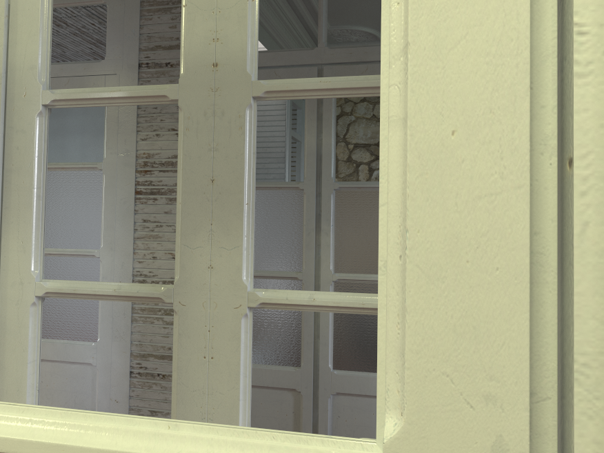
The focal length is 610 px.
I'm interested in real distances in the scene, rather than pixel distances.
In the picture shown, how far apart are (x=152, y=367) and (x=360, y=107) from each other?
1.58 meters

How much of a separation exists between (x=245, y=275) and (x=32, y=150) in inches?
22.8

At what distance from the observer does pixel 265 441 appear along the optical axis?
374 millimetres

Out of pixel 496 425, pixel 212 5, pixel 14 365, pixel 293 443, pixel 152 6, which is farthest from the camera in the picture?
pixel 152 6

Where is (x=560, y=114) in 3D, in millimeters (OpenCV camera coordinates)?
(153, -66, 365)

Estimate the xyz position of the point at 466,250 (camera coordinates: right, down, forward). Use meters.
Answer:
(0.09, 0.01, 0.34)

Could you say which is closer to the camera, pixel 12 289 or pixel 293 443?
pixel 293 443

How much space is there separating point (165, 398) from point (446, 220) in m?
2.81

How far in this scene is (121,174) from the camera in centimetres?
299

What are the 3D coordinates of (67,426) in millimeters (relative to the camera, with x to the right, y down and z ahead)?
(-154, 131, 401)

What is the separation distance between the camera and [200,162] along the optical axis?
129cm

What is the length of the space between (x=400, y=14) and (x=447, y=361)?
0.20 meters

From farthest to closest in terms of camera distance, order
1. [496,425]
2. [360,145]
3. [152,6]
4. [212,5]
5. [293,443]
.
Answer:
[152,6], [360,145], [212,5], [293,443], [496,425]

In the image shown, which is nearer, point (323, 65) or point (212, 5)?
point (212, 5)

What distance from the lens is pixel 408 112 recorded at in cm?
35

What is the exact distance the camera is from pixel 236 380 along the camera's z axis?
4.15 feet

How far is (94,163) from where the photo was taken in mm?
3033

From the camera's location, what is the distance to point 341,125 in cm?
276

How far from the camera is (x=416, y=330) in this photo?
1.13 ft

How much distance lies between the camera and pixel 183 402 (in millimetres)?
1287

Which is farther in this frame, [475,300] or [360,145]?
[360,145]

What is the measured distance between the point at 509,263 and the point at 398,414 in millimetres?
105

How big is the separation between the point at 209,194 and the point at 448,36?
3.21ft
